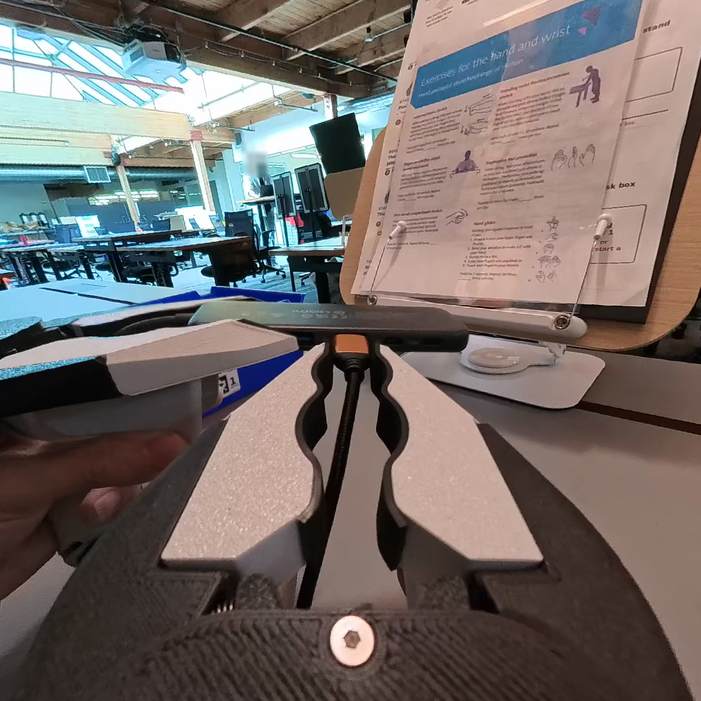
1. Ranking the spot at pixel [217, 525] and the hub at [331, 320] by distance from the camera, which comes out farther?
The hub at [331, 320].
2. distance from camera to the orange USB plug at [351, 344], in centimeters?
14.5 cm.
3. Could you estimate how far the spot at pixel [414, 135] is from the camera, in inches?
17.5 in.
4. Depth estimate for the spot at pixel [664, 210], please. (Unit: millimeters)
290 mm.
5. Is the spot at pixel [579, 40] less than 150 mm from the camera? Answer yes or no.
No.
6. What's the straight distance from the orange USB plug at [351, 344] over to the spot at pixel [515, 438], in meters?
0.253 m.
